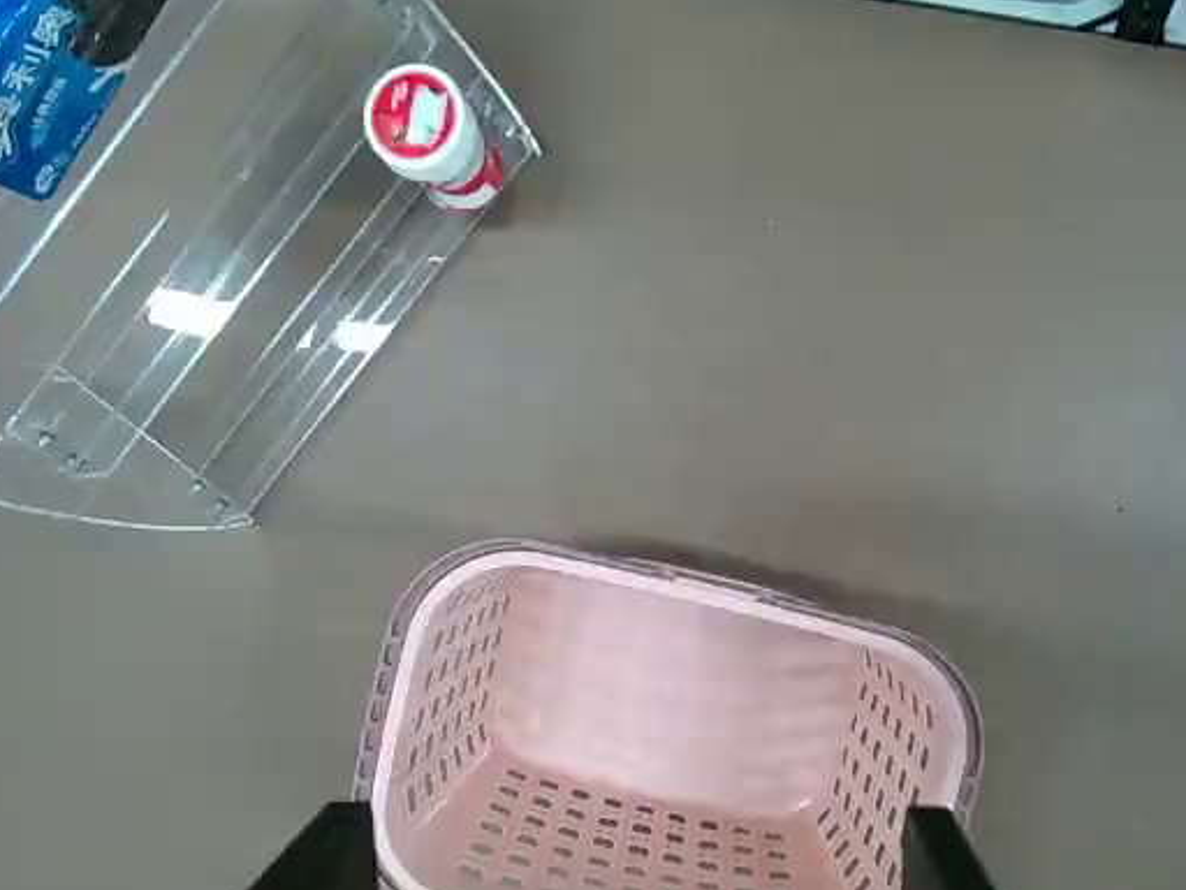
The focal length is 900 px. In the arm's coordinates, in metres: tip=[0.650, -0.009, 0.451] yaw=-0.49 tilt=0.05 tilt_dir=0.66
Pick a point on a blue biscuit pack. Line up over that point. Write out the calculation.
Blue biscuit pack: at (47, 33)
Spot straight below the gripper: (672, 586)
Gap right in the image ≈ -0.234 m
Gap up in the image ≈ 0.224 m
Image right, in the arm's axes = (cos(yaw), sin(yaw)) = (cos(-0.49), sin(-0.49)) = (0.882, -0.471)
Image up, in the arm's axes = (-sin(yaw), cos(yaw)) = (0.471, 0.882)
Move = gap right × image right + gap up × image up = -0.234 × (0.882, -0.471) + 0.224 × (0.471, 0.882) = (-0.101, 0.308) m
Target = tip + move = (0.650, -0.009) + (-0.101, 0.308) = (0.549, 0.299) m
Distance to move = √((-0.101)² + 0.308²) = 0.324 m
Lined up before the move (within 0.02 m)? 0.324 ≥ 0.02, so no
